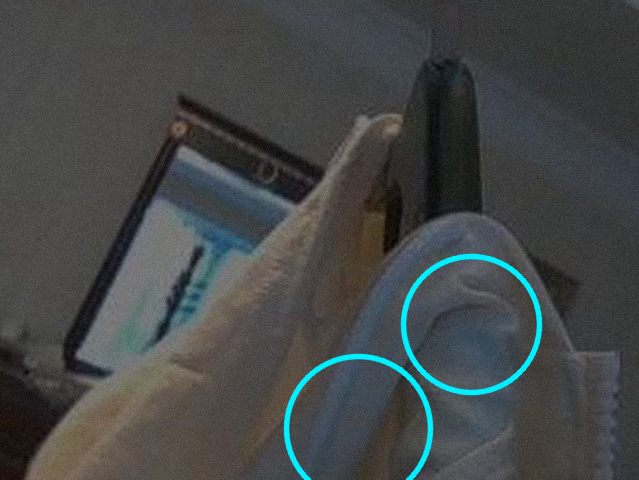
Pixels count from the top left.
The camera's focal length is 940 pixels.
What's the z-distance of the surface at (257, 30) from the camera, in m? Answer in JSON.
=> {"result_m": 3.40}
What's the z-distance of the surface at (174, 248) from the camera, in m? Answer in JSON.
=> {"result_m": 3.25}
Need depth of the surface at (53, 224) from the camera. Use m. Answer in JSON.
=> {"result_m": 3.25}
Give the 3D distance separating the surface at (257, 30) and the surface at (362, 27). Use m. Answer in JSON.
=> {"result_m": 0.37}
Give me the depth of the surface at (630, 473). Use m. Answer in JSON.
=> {"result_m": 3.47}
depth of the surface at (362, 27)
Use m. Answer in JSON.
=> {"result_m": 3.45}
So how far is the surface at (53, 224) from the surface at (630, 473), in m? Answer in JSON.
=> {"result_m": 2.31}
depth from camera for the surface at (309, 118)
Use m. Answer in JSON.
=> {"result_m": 3.40}
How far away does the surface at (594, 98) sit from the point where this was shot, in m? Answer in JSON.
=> {"result_m": 3.24}
